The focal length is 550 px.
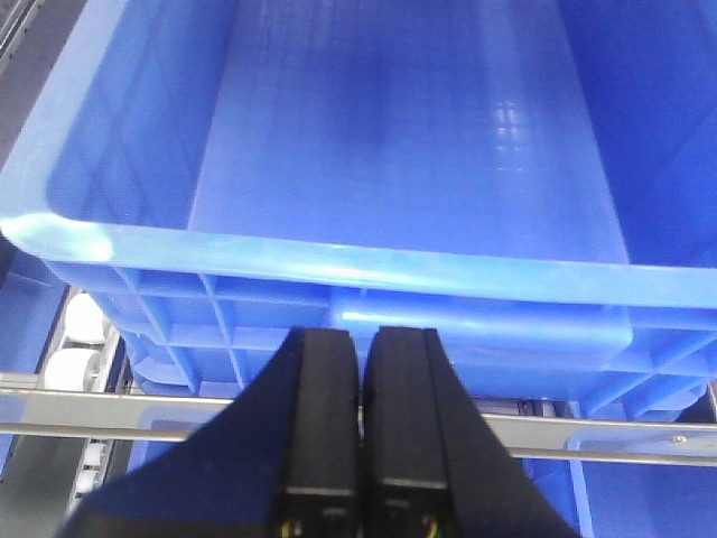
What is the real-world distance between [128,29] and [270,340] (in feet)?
0.52

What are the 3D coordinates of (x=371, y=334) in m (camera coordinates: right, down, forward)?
(0.009, 0.033, 0.203)

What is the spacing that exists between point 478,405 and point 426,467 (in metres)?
0.26

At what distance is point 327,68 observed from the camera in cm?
47.5

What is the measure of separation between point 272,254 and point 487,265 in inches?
2.87

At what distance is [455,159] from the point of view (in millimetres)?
425

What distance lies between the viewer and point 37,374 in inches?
13.45

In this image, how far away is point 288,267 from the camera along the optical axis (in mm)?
182

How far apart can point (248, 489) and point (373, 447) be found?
2.0 cm

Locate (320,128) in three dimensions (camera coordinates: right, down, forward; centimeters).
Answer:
(-1.9, -9.1, 43.3)

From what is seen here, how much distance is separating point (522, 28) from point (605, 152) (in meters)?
0.17

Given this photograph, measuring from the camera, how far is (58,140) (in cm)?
20.3

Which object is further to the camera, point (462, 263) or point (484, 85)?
point (484, 85)

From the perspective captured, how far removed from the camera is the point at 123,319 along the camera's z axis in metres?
0.25

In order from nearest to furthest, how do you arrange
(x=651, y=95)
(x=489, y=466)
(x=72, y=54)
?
(x=489, y=466)
(x=72, y=54)
(x=651, y=95)

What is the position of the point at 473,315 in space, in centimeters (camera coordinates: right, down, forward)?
(4.6, 2.5, 19.8)

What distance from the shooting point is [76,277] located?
202 millimetres

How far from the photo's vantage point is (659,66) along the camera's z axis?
1.183 feet

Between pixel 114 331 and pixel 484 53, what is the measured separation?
384mm

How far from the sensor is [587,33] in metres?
0.47

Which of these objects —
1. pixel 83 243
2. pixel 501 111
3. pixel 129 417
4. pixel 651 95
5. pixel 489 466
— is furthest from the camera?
pixel 501 111

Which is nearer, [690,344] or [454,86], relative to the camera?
[690,344]

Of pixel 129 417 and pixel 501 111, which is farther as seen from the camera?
pixel 501 111
